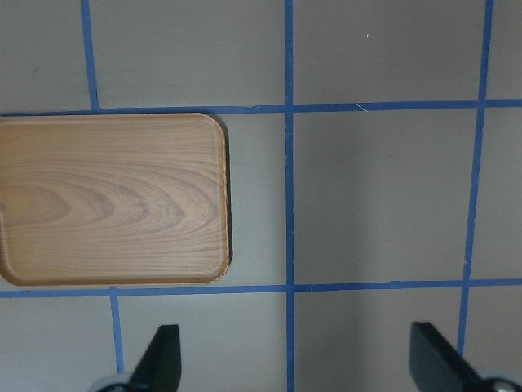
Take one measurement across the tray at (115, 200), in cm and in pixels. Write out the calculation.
True size ≈ 22.6 cm
Edges: (112, 115), (116, 284)
Size in the image = √((116 - 112)² + (284 - 115)²) = 169 px
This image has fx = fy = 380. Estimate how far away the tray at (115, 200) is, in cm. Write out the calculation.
Depth = focal length · true size / size in the image = 380 · 22.6 / 169 = 50.8 cm
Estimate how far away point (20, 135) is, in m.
0.475
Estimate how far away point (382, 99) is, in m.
0.472
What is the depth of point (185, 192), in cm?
49.1
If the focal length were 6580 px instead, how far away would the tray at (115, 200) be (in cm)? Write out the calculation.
Depth = focal length · true size / size in the image = 6580 · 22.6 / 169 = 879.9 cm
